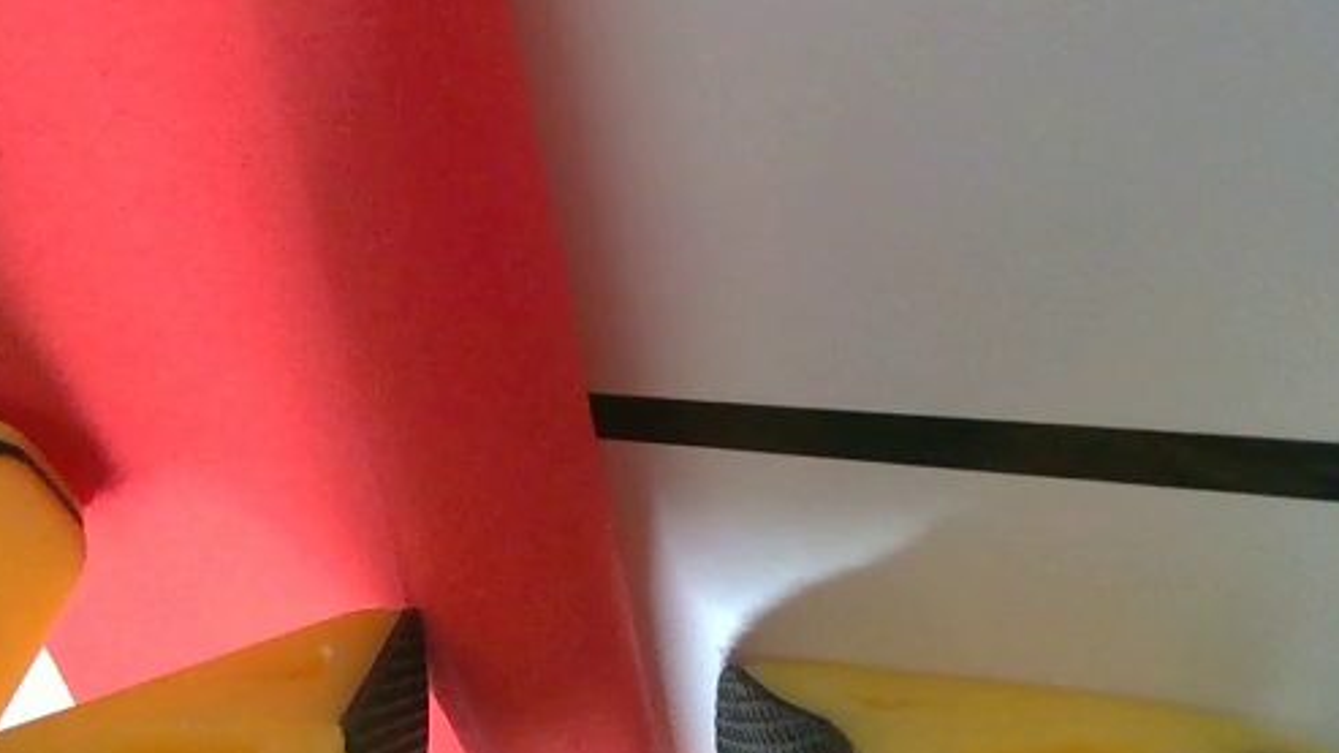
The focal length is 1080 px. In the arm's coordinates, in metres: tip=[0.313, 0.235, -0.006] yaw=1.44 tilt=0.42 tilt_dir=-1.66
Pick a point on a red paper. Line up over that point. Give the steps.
Red paper: pixel (115, 17)
Going straight down, the gripper lands at: (612, 658)
Error right in the picture ≈ -0.030 m
Error up in the picture ≈ 0.057 m
Picture right, in the arm's axes = (cos(yaw), sin(yaw)) = (cos(1.44), sin(1.44)) = (0.130, 0.991)
Picture up, in the arm's axes = (-sin(yaw), cos(yaw)) = (-0.991, 0.130)
Move = error right * picture right + error up * picture up = -0.030 * (0.130, 0.991) + 0.057 * (-0.991, 0.130) = (-0.060, -0.022) m
New position = tip + move = (0.313, 0.235) + (-0.060, -0.022) = (0.253, 0.213) m
Distance to move = sqrt((-0.060)^2 + (-0.022)^2) = 0.064 m
Lined up before the move (within 0.02 m)? 0.064 >= 0.02, so no
